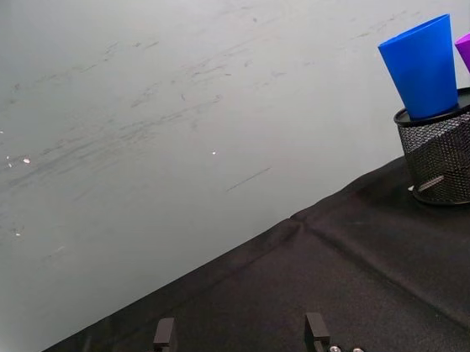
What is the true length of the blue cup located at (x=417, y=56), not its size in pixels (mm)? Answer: roughly 82 mm
